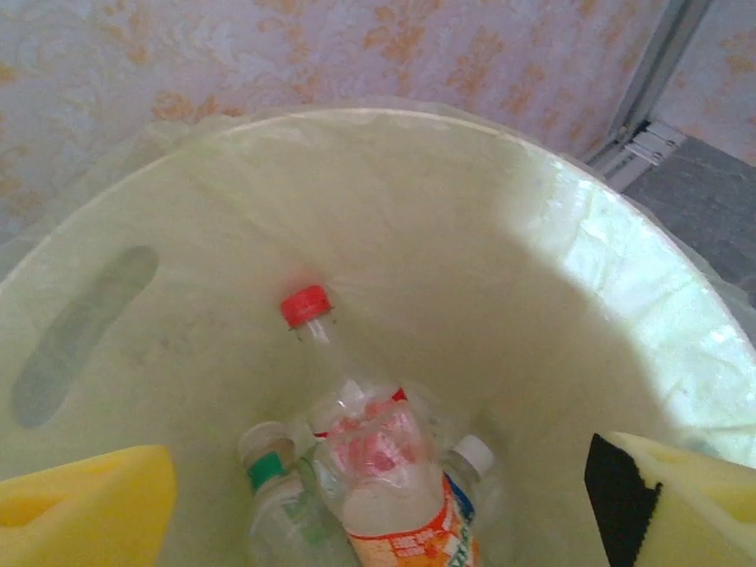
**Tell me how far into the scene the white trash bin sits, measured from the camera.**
249 millimetres.

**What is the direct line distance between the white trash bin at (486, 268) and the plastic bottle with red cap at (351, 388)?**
110 millimetres.

